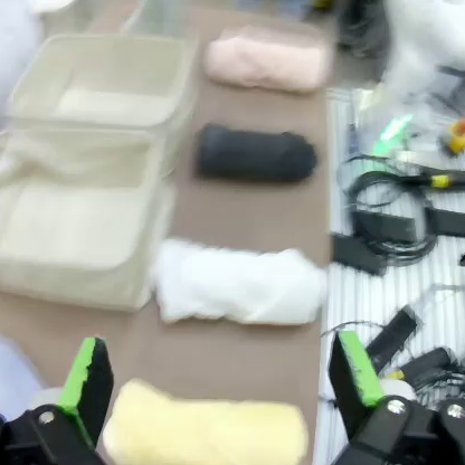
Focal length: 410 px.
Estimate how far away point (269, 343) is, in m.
0.57
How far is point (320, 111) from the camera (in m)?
0.78
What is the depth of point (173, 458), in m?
0.44
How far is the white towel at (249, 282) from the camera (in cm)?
55.1
